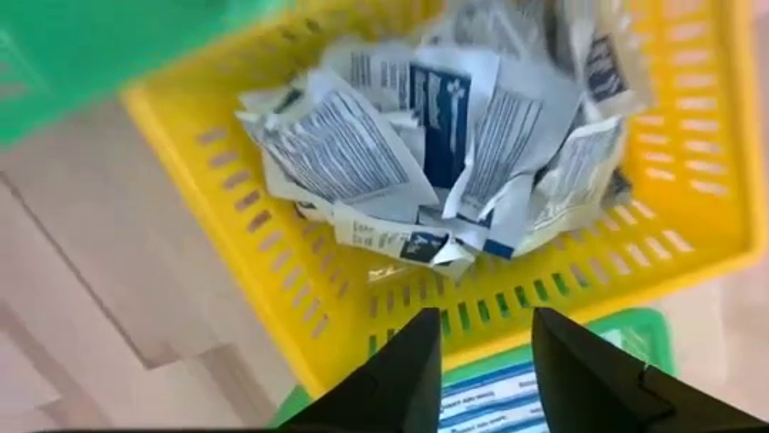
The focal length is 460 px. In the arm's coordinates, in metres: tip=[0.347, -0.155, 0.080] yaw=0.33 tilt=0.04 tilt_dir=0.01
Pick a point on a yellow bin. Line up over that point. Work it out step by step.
Yellow bin: at (333, 296)
Spot straight below the gripper: (481, 258)
Gap right in the picture ≈ -0.054 m
Gap up in the picture ≈ -0.022 m
Picture right, in the arm's axes = (cos(yaw), sin(yaw)) = (cos(0.33), sin(0.33)) = (0.946, 0.324)
Picture up, in the arm's axes = (-sin(yaw), cos(yaw)) = (-0.324, 0.946)
Move = gap right × picture right + gap up × picture up = -0.054 × (0.946, 0.324) + (-0.022) × (-0.324, 0.946) = (-0.044, -0.038) m
Goal = tip + move = (0.347, -0.155) + (-0.044, -0.038) = (0.303, -0.193) m
Length of the move = √((-0.044)² + (-0.038)²) = 0.058 m
Lined up already (within 0.02 m)? 0.058 ≥ 0.02, so no
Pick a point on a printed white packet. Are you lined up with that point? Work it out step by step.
Printed white packet: at (574, 184)
Spot straight below the gripper: (481, 258)
Gap right in the picture ≈ 0.030 m
Gap up in the picture ≈ 0.023 m
Picture right, in the arm's axes = (cos(yaw), sin(yaw)) = (cos(0.33), sin(0.33)) = (0.946, 0.324)
Picture up, in the arm's axes = (-sin(yaw), cos(yaw)) = (-0.324, 0.946)
Move = gap right × picture right + gap up × picture up = 0.030 × (0.946, 0.324) + 0.023 × (-0.324, 0.946) = (0.021, 0.031) m
Goal = tip + move = (0.347, -0.155) + (0.021, 0.031) = (0.368, -0.124) m
Length of the move = √(0.021² + 0.031²) = 0.037 m
Lined up (within 0.02 m)? 0.037 ≥ 0.02, so no
